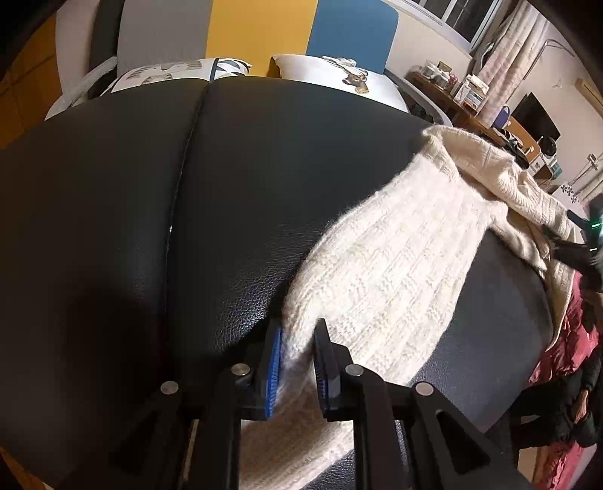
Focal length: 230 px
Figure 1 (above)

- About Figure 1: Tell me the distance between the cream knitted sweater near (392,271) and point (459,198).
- 17.2 cm
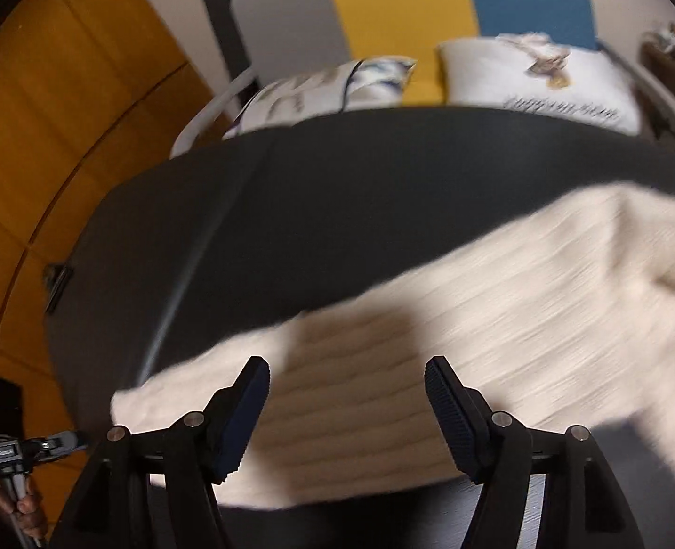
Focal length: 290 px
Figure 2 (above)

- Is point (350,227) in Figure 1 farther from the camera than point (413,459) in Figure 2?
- yes
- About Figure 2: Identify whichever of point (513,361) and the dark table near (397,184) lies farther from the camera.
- the dark table near (397,184)
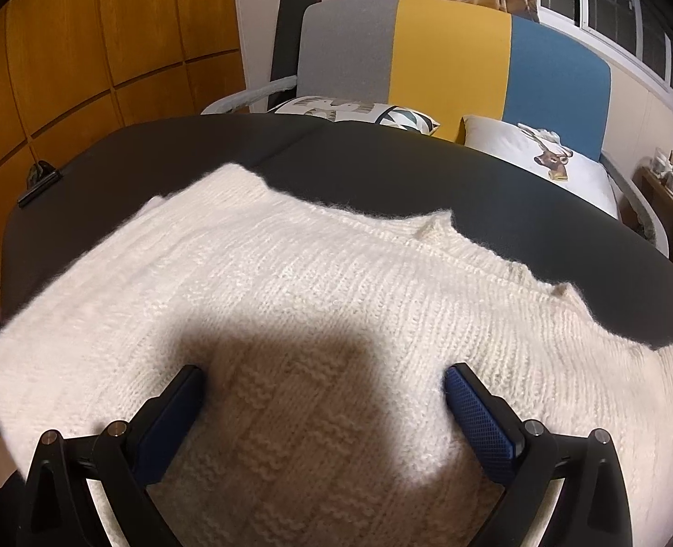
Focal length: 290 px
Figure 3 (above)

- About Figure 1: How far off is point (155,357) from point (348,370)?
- 10.1 cm
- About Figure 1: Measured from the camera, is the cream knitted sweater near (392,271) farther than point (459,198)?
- no
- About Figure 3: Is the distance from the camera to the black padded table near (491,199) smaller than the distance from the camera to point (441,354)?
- no
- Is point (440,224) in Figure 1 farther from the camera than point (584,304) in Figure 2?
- yes
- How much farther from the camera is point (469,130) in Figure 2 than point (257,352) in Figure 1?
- 13.8 cm
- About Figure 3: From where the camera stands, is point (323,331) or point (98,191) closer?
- point (323,331)
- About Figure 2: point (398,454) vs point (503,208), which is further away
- point (503,208)
